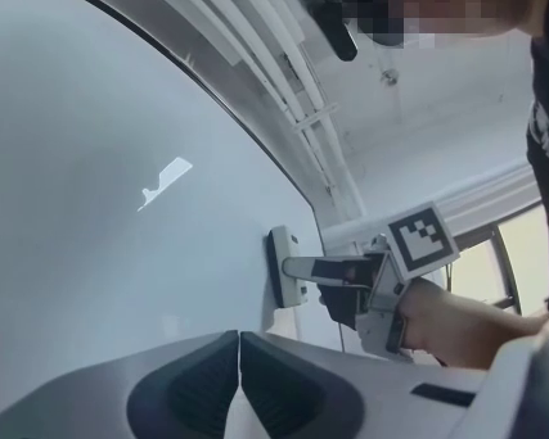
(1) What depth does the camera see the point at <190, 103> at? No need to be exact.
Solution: It's about 23 cm away.
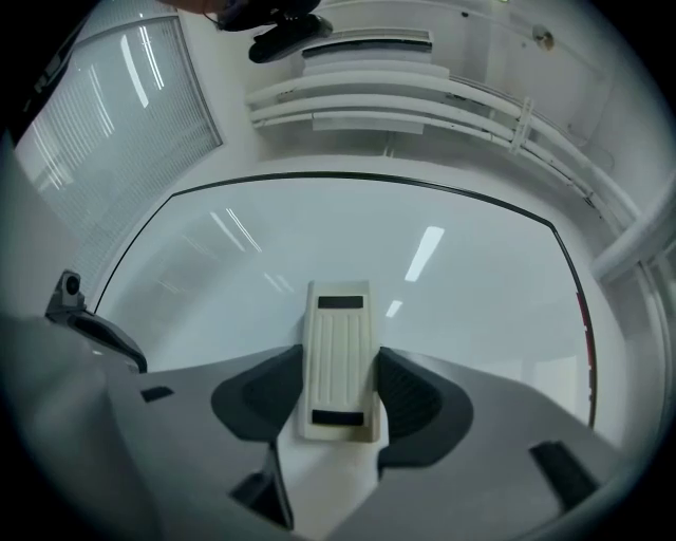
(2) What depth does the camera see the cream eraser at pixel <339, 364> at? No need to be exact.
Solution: It's about 10 cm away.
